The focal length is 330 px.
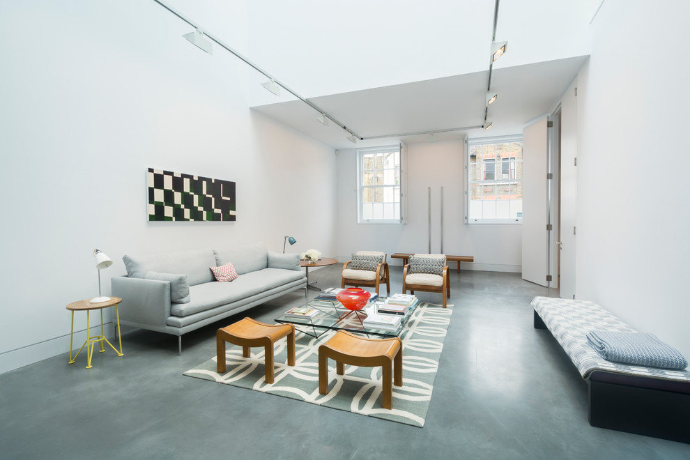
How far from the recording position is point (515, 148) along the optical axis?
805 centimetres

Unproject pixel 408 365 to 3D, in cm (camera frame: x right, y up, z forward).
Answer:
(57, -122, 295)

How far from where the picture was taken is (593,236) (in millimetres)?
3805

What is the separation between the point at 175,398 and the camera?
8.02 feet

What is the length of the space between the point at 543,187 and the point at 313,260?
4598 millimetres

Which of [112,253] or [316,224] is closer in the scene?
[112,253]

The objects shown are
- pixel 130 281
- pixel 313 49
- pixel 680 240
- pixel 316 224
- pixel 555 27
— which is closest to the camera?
pixel 680 240

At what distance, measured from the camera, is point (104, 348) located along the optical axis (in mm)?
3434

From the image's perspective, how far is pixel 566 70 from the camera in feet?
14.5

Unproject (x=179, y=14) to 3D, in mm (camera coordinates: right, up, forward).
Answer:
(-1656, 2151, 3277)

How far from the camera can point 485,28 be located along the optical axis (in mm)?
4395

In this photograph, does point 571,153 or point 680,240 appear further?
point 571,153

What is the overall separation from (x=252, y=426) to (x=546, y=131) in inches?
266

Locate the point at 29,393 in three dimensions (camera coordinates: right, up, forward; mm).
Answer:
(-2425, -1257, 2520)

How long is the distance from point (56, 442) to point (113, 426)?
0.28 meters

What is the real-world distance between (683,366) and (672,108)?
5.72 feet

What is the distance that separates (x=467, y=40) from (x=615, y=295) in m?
3.59

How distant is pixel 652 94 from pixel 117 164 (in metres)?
5.18

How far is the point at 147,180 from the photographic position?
13.5 ft

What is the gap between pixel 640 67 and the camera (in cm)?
276

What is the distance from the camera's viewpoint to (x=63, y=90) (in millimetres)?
3273

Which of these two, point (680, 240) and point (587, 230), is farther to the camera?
point (587, 230)

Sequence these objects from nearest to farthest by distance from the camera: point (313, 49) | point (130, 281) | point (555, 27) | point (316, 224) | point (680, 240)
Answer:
point (680, 240) < point (130, 281) < point (555, 27) < point (313, 49) < point (316, 224)
